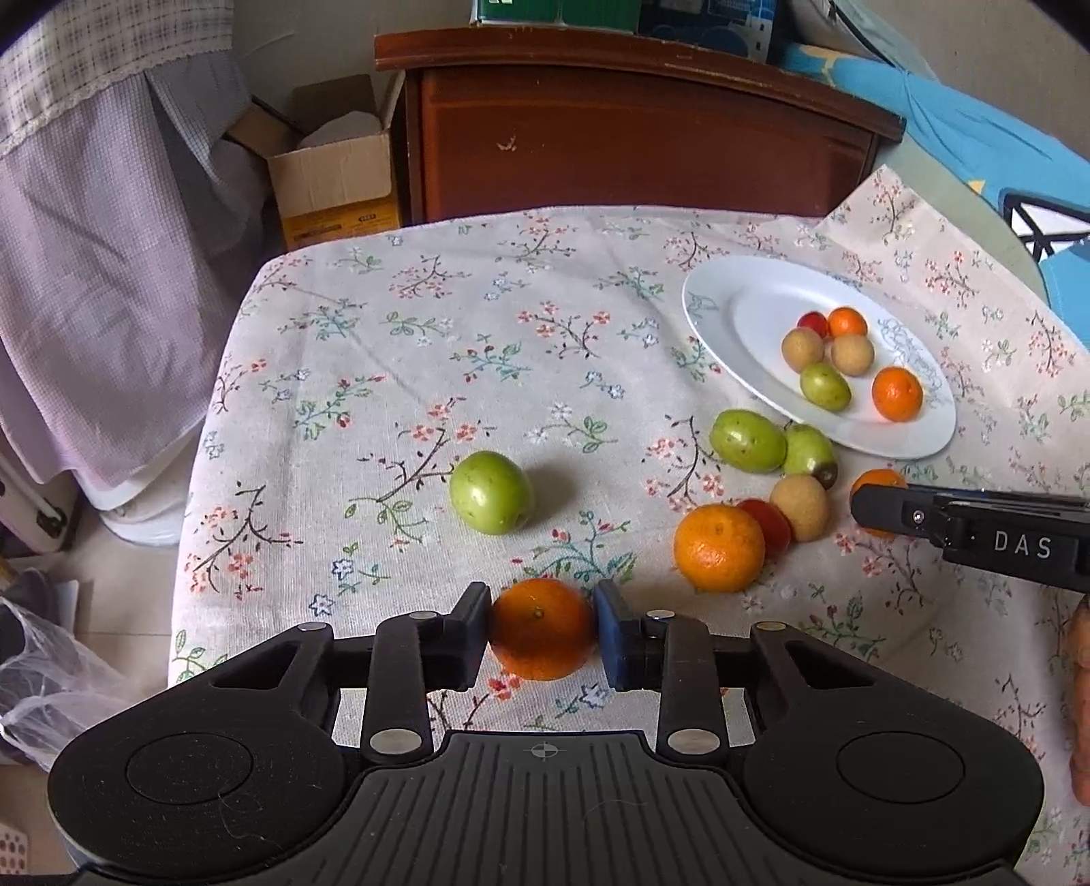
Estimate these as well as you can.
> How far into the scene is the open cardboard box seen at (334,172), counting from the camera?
Approximately 40.3 cm.
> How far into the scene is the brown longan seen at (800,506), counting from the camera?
Approximately 18.9 cm.
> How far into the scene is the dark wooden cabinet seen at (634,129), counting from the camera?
Approximately 33.4 cm.
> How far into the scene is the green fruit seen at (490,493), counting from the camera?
Approximately 18.2 cm.
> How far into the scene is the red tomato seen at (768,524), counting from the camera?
Approximately 18.9 cm.
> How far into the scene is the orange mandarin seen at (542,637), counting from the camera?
Approximately 13.4 cm.
